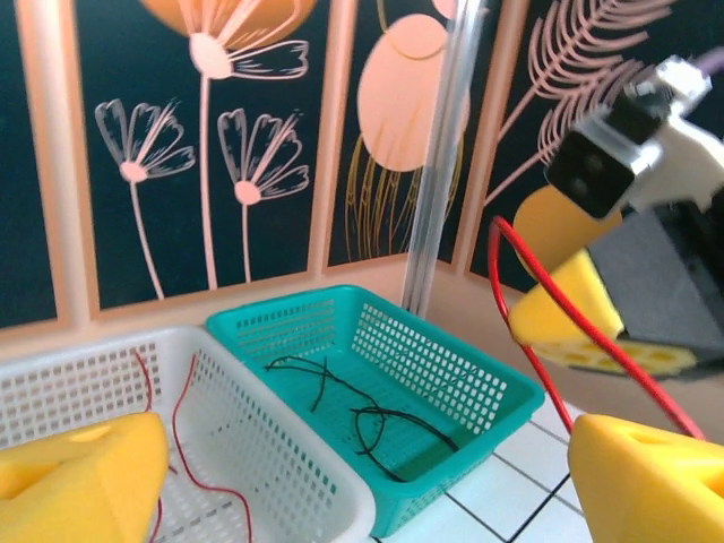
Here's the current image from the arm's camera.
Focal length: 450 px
How far to the left or right of where the gripper is pointing is the white basket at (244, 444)?
[A] right by 11.8 cm
[B] left by 11.8 cm
B
If I want the jaws centered on the white basket vertically in the wrist view, how far up or down do I go?
[A] down by 27.8 cm
[B] up by 27.8 cm
A
Range to the white basket?
[A] 44.6 cm
[B] 20.9 cm
[C] 14.3 cm
[D] 30.5 cm
A
